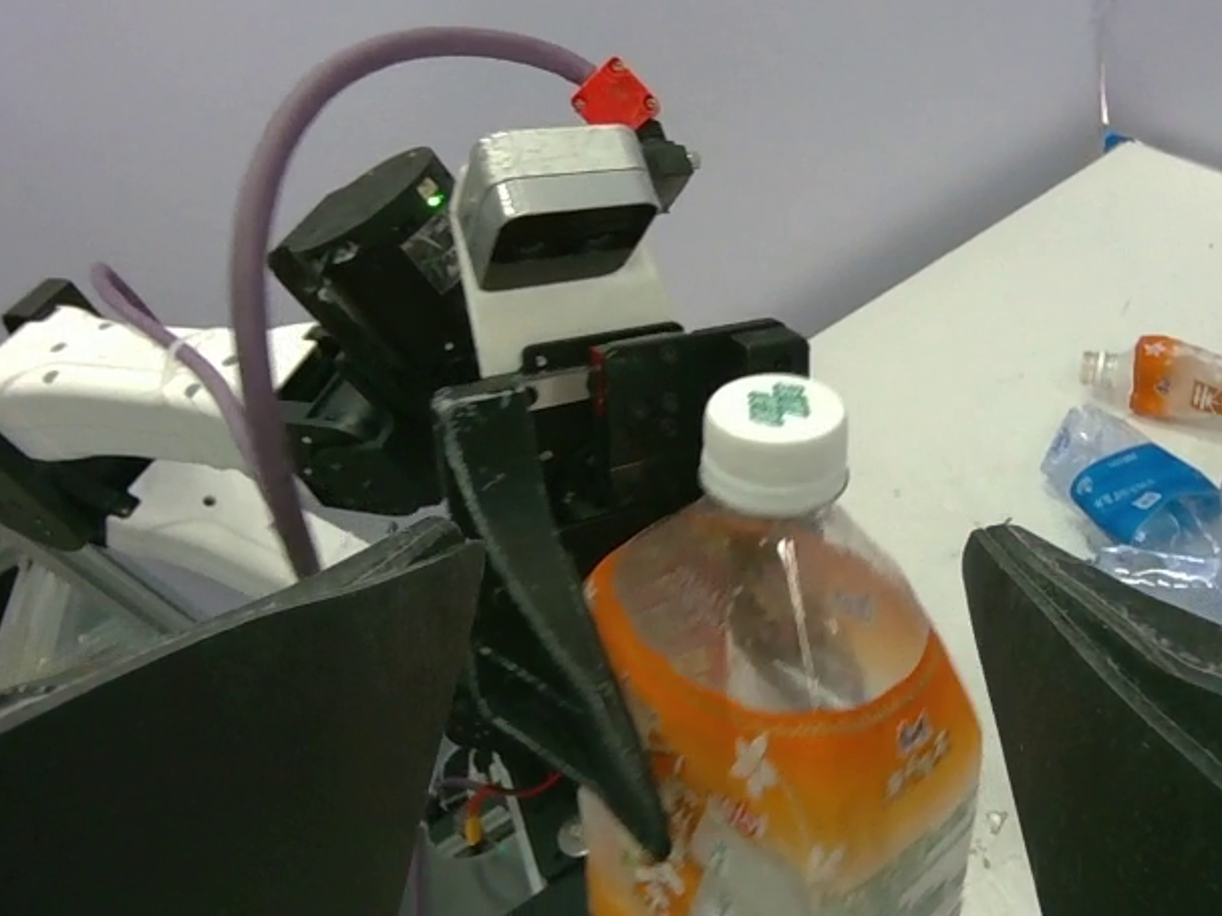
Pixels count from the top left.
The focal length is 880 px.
- Moving the white bottle cap at 776,423 horizontally to reach the crushed blue-labelled bottle at 1178,552: right or left? Answer in JSON.
- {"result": "right"}
- If the robot picked up the crushed blue-labelled bottle at 1178,552, which horizontal direction would it need to carry it to reach the small orange bottle at 776,653? Answer in JSON.
- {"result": "left"}
- Would you say the white bottle cap at 776,423 is narrower than 1 centimeter? Answer in JSON.
- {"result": false}
